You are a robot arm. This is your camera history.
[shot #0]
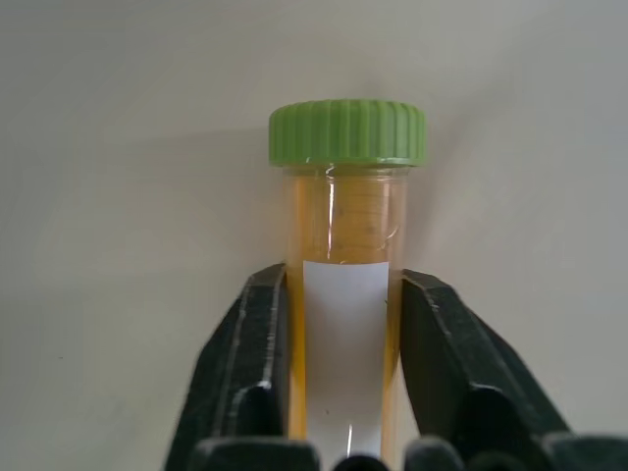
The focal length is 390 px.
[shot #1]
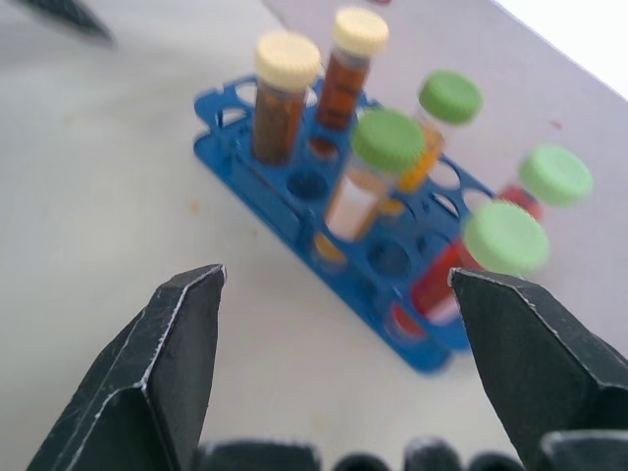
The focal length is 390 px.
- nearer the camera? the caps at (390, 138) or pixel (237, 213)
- the caps at (390, 138)
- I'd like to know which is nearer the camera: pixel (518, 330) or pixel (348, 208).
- pixel (518, 330)
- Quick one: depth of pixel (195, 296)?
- 7.8 centimetres
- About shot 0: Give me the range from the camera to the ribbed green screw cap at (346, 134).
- 7.5 centimetres
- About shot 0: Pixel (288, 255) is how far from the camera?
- 9.1 centimetres
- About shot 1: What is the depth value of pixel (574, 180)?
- 19.3 centimetres
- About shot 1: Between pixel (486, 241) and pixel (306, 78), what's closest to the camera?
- pixel (486, 241)
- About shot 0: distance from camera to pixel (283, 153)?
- 8.0 centimetres
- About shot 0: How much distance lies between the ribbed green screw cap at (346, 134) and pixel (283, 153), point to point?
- 1.4 centimetres
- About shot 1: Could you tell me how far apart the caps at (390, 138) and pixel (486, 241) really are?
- 6.1 centimetres
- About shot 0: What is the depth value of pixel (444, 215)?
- 11.4 centimetres
